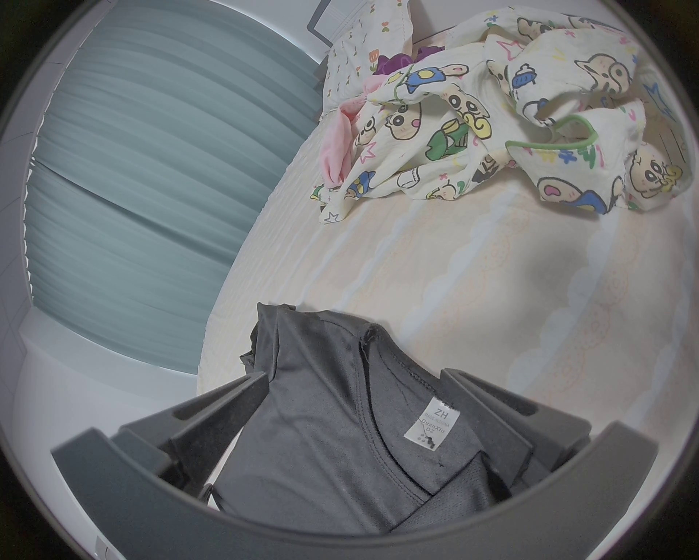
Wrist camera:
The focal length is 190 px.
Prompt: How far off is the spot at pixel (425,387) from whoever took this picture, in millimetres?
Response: 108 millimetres

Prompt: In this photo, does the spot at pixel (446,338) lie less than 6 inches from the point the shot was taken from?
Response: yes

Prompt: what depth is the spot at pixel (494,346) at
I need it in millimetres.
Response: 91 millimetres

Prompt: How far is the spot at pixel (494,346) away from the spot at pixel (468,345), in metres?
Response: 0.016 metres

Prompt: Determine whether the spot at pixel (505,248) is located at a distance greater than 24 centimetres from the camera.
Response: no

